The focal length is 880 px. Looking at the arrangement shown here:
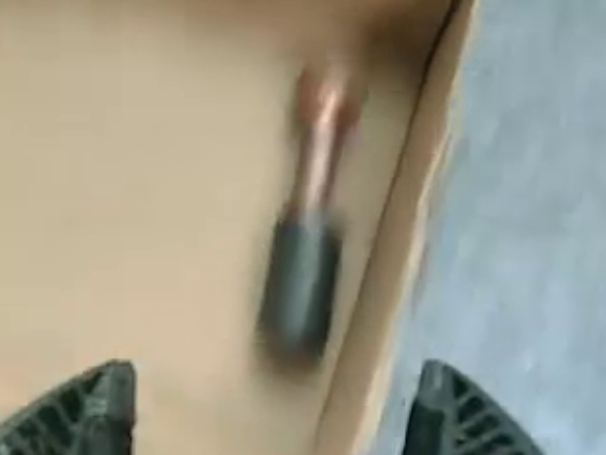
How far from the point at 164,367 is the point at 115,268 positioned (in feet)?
0.095

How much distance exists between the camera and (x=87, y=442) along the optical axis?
108mm

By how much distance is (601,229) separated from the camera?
24.4cm

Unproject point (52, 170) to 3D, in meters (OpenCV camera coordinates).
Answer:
(-0.068, -0.016, 0.235)

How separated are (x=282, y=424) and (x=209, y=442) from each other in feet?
0.075

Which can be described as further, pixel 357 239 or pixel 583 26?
pixel 583 26

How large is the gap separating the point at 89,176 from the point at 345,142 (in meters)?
0.070

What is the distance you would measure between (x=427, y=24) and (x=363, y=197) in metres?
0.050

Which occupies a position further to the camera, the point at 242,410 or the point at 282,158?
the point at 282,158

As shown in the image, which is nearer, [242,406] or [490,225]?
[242,406]

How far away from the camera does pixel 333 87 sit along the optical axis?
0.246 m

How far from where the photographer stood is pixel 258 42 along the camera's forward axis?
0.825ft

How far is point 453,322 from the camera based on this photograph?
0.234 metres

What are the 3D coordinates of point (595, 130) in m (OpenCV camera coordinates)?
(0.079, -0.026, 0.252)

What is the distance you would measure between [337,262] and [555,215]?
6.2cm

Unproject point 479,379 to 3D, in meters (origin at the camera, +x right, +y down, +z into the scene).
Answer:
(0.044, 0.038, 0.230)

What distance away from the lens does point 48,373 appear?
216mm

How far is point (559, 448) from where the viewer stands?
22.6 centimetres

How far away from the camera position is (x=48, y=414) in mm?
109

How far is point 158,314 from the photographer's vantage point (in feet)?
0.743

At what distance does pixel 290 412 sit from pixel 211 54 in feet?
0.333
